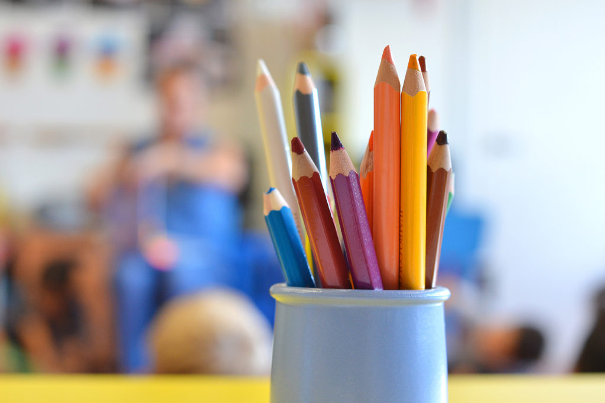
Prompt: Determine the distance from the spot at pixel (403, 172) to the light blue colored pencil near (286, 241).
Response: 5.3 centimeters.

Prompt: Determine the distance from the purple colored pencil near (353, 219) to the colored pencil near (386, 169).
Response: 2.3 centimeters.

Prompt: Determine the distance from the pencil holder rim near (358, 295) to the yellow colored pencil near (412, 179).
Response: 4.9 centimeters.

